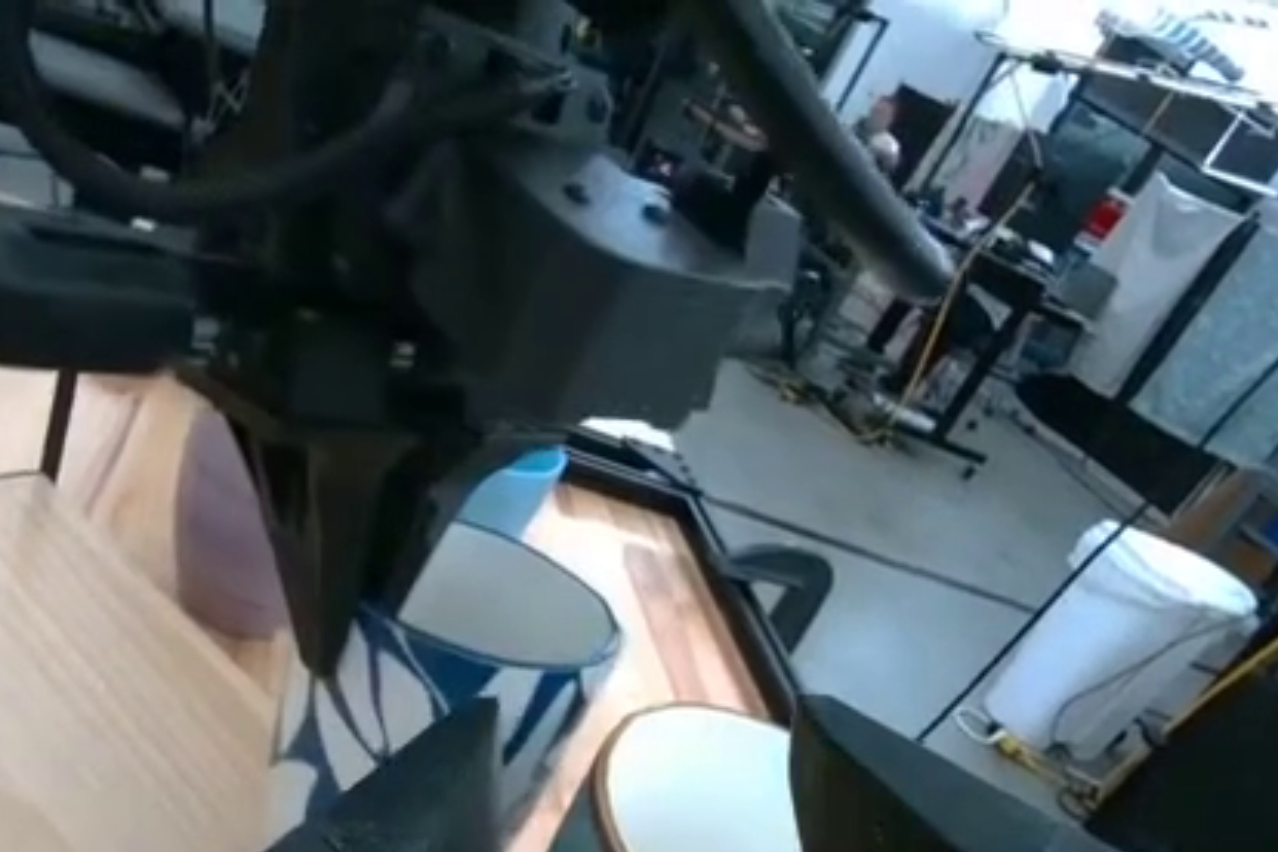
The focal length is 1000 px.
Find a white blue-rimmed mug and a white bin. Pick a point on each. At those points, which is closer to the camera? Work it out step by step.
White blue-rimmed mug: pixel (547, 622), depth ≈ 29.4 cm
White bin: pixel (1159, 603), depth ≈ 243.8 cm
Comparison: 29.4 < 243.8
Closer: white blue-rimmed mug
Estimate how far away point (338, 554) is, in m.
0.241
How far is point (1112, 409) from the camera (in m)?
5.095
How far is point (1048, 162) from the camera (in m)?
4.704
